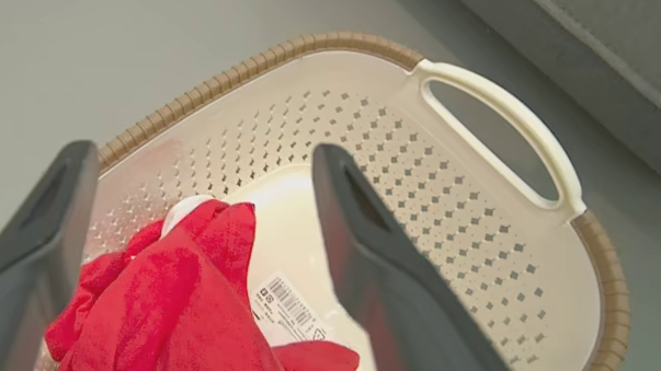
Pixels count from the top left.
please estimate depth for the basket at (604, 301) Approx. 31 cm
For this image, determine the depth of the spot at pixel (25, 79). Approx. 42 cm
Is it the clothing at (178, 346) or the spot at pixel (533, 289) that's closer to the camera? The clothing at (178, 346)
Distance of the clothing at (178, 346) relative to the spot at pixel (387, 361)? Approx. 22 cm
How far into the scene is the spot at pixel (437, 368), counting from the camera? Approx. 7 cm
